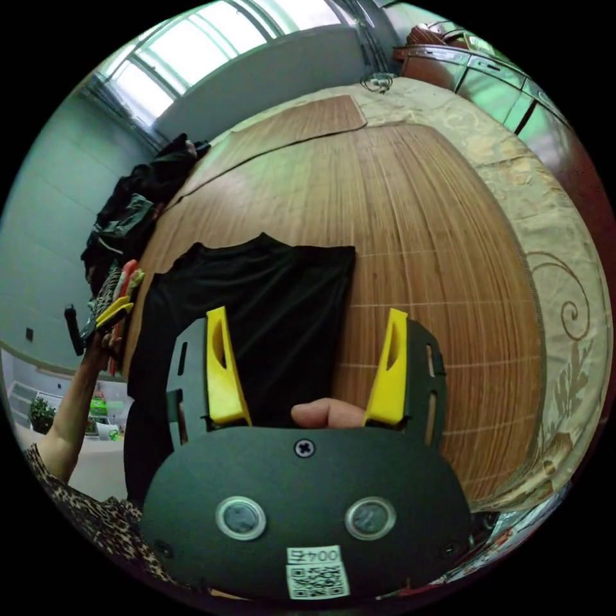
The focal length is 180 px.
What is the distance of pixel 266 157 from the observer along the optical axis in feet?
1.334

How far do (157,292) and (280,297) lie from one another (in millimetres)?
387

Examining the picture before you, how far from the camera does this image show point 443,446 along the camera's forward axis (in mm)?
121

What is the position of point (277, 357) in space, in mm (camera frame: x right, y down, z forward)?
(-39, 54, 212)

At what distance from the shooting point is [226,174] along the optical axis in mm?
465

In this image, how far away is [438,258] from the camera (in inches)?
7.11

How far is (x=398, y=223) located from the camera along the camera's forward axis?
0.214 metres

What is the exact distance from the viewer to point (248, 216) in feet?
1.094

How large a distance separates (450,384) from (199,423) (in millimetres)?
207

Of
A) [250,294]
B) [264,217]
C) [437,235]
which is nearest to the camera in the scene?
[437,235]

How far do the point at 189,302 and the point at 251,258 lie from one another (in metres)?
0.161

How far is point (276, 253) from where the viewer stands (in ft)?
0.856

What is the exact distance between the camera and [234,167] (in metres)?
0.462

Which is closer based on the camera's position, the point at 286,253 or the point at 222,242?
the point at 286,253

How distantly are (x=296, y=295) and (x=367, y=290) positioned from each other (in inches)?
3.46

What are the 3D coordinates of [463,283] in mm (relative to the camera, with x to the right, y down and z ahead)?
(179, -34, 161)

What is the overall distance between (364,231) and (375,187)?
0.105 metres

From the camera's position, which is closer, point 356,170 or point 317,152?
point 356,170

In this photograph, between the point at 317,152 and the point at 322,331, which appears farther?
the point at 317,152

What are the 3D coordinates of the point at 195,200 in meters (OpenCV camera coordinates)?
(-0.413, -0.406, 0.495)

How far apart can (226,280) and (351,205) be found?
0.796 feet

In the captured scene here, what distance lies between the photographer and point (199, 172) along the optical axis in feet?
1.998

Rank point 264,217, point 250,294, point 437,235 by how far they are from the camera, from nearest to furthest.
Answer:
point 437,235, point 250,294, point 264,217
